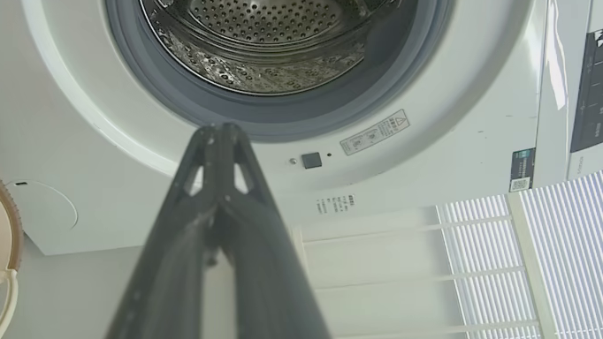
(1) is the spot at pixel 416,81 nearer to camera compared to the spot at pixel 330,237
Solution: Yes
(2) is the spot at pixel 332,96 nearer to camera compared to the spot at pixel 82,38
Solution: No
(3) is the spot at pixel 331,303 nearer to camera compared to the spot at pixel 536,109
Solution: No
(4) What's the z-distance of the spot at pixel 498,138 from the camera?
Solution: 0.526 metres
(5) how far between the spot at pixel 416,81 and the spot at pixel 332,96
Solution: 0.094 metres
